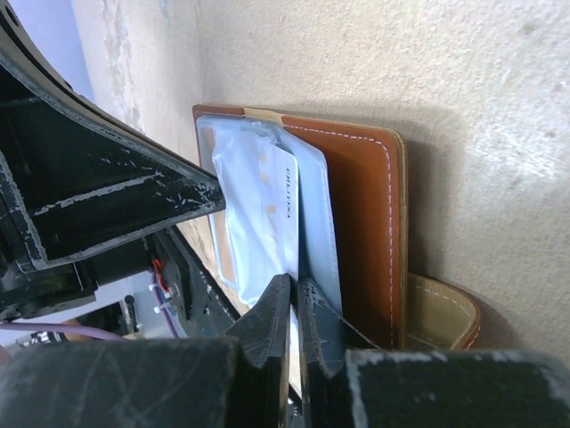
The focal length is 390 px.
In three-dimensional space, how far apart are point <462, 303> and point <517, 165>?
3.9 centimetres
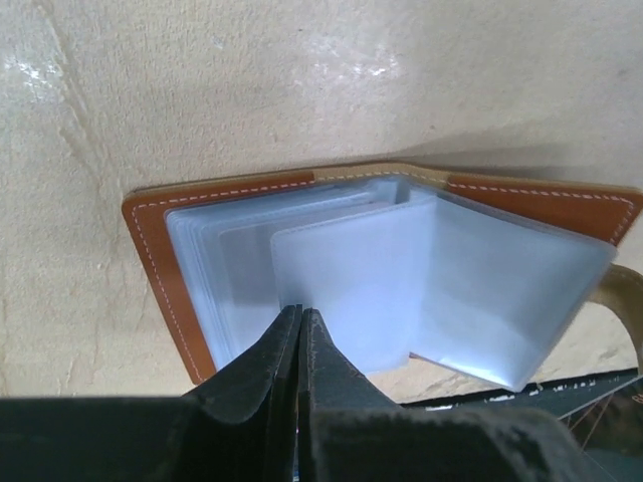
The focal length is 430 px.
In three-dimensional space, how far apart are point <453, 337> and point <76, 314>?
14.2 centimetres
